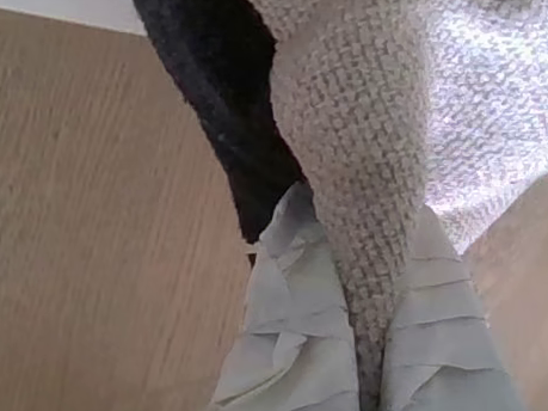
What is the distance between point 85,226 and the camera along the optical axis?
0.40m

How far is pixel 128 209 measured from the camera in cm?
41.6

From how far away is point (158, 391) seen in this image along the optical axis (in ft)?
1.61

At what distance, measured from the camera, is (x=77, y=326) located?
0.42 m

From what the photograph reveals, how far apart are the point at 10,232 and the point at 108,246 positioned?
2.44 inches

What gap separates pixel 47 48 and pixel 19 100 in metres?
0.03

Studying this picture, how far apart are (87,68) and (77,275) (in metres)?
0.11

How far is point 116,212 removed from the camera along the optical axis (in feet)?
1.35

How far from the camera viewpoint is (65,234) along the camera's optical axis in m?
0.39

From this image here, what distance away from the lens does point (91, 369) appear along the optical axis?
43.9cm

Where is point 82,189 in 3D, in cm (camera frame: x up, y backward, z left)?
(0.8, -38.9, 9.5)

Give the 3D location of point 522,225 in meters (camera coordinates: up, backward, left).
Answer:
(-0.021, -0.832, -0.266)

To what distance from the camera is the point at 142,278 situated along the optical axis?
1.454 feet

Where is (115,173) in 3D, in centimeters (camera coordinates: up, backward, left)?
(1.6, -40.0, 8.1)

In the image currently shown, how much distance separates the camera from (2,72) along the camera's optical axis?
0.33 metres
